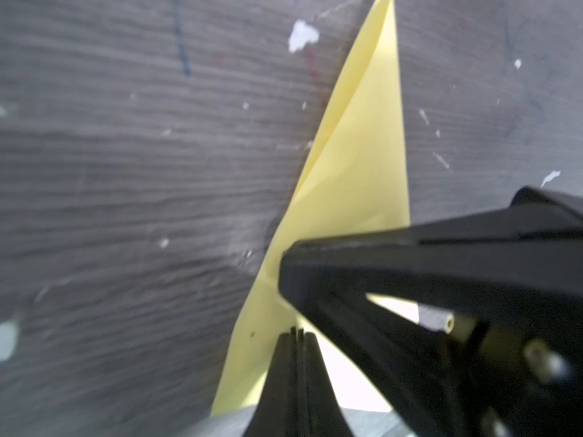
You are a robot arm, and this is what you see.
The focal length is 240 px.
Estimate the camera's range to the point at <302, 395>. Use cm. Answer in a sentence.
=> The point at <302, 395> is at a depth of 6.8 cm.
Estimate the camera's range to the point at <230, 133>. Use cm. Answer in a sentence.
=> The point at <230, 133> is at a depth of 6.7 cm.
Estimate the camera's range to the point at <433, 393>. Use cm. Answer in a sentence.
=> The point at <433, 393> is at a depth of 6.7 cm.
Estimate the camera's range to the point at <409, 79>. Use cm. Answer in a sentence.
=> The point at <409, 79> is at a depth of 9.5 cm.
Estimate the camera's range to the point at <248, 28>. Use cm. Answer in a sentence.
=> The point at <248, 28> is at a depth of 6.3 cm.
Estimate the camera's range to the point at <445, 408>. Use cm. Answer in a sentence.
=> The point at <445, 408> is at a depth of 6.5 cm.
